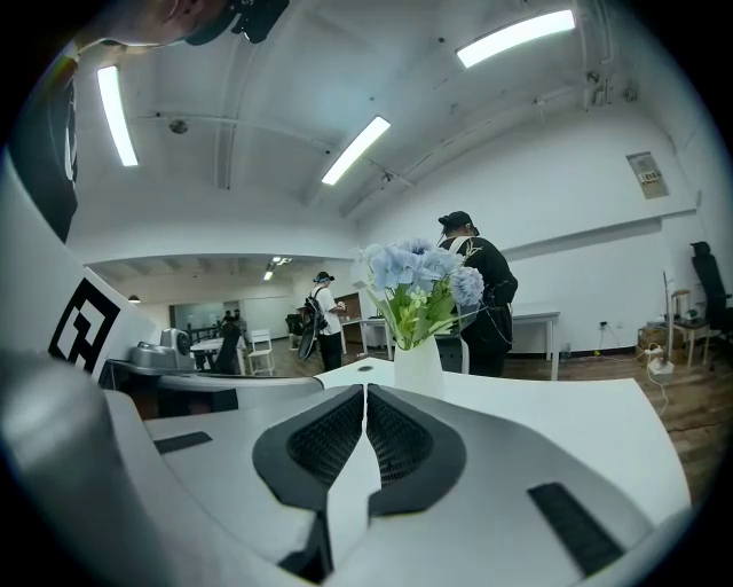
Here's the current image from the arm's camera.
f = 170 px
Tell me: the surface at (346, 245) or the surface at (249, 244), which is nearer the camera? the surface at (249, 244)
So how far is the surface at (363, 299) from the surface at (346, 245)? 1.30 m
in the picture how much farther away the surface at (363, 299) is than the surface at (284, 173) 1.63 m
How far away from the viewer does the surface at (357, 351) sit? 3.88 m
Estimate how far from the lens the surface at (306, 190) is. 3.00 m
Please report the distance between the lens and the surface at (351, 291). 4.37 m
